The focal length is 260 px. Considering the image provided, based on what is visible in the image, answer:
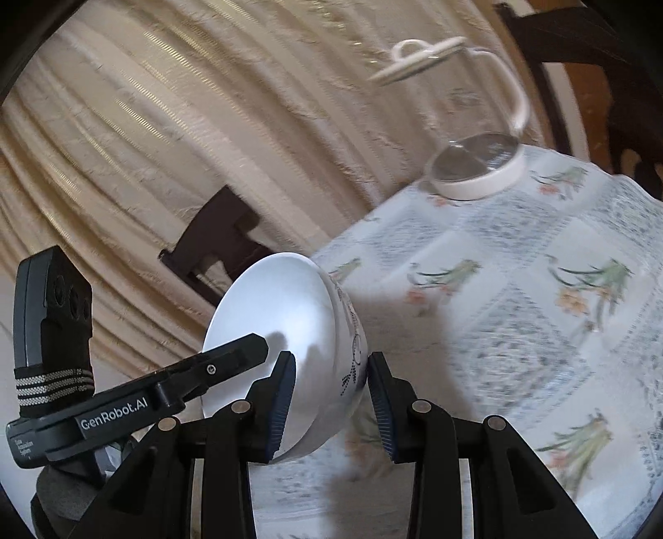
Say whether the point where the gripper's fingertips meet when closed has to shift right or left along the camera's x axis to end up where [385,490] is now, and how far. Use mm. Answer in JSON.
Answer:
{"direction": "right", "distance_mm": 35}

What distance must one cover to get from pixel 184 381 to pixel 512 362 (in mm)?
191

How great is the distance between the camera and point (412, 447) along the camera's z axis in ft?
0.21

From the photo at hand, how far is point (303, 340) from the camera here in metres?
0.15

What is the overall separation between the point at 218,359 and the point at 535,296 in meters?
0.22

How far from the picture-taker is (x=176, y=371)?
3.58 inches

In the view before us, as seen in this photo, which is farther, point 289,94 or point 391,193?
point 391,193

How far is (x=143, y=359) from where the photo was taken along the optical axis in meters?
0.80

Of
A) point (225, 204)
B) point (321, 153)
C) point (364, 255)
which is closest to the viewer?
point (364, 255)

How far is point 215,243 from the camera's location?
639mm

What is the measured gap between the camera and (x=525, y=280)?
0.16 meters

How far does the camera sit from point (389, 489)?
0.442 ft

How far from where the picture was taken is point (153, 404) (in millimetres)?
73

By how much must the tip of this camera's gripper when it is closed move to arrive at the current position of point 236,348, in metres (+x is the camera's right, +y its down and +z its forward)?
(-0.054, -0.006, 0.001)

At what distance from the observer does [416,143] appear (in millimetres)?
548

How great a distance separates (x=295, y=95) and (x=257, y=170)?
7.41 inches

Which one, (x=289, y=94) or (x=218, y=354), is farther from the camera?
(x=289, y=94)

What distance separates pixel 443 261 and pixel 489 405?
149 mm

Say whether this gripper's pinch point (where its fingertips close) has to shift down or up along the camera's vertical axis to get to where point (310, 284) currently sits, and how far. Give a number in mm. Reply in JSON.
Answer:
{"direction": "up", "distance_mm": 41}

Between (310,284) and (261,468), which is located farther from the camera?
(261,468)

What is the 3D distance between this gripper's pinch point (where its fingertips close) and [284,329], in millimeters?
46

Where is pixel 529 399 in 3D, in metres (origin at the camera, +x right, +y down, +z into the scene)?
(0.123, 0.067, 0.115)

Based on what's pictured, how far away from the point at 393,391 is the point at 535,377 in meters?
0.11

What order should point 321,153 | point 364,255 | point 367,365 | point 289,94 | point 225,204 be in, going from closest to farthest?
point 367,365 < point 364,255 < point 289,94 < point 321,153 < point 225,204

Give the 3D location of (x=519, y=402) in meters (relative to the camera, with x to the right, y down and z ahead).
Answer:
(0.117, 0.069, 0.118)

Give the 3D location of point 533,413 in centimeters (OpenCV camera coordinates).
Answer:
(12.2, 7.4, 10.7)

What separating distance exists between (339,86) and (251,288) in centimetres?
60.2
